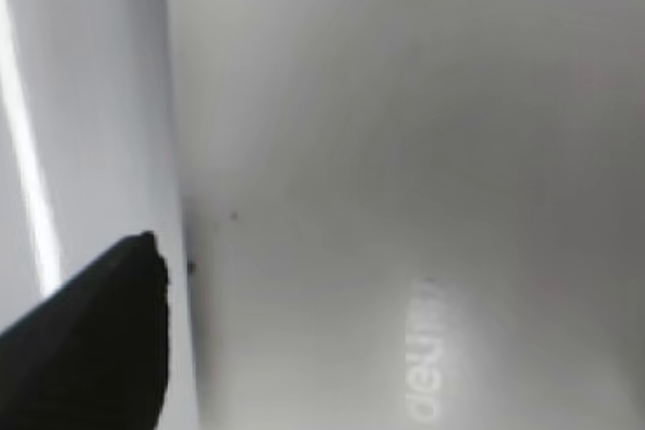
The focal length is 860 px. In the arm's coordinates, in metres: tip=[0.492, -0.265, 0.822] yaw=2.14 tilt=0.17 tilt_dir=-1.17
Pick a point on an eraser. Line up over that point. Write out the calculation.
Eraser: pixel (443, 154)
Going straight down, the gripper lands at: (401, 286)
Offset right in the image: about 0.007 m
Offset up in the image: about 0.028 m
Image right, in the arm's axes = (cos(yaw), sin(yaw)) = (cos(2.14), sin(2.14)) = (-0.539, 0.842)
Image up, in the arm's axes = (-sin(yaw), cos(yaw)) = (-0.842, -0.539)
Move = offset right * image right + offset up * image up = 0.007 * (-0.539, 0.842) + 0.028 * (-0.842, -0.539) = (-0.027, -0.009) m
Target = tip + move = (0.492, -0.265) + (-0.027, -0.009) = (0.465, -0.274) m
Length of the move = sqrt((-0.027)^2 + (-0.009)^2) = 0.028 m
Already lined up (within 0.02 m)? 0.028 >= 0.02, so no
